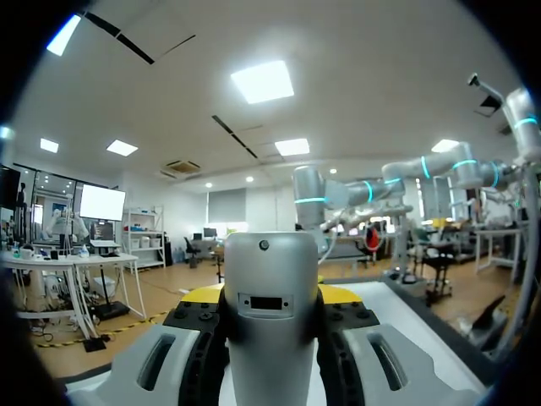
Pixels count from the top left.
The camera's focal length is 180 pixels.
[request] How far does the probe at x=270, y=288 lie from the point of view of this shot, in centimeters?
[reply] 7.4 cm
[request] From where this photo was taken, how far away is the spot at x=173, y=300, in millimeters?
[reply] 2050 mm
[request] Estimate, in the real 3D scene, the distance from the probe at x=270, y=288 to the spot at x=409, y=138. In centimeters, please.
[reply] 400.8 cm
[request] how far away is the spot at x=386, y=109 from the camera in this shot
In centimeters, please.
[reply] 199.8 cm
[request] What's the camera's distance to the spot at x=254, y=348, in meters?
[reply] 0.069 m
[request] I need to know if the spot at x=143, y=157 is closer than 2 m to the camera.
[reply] No
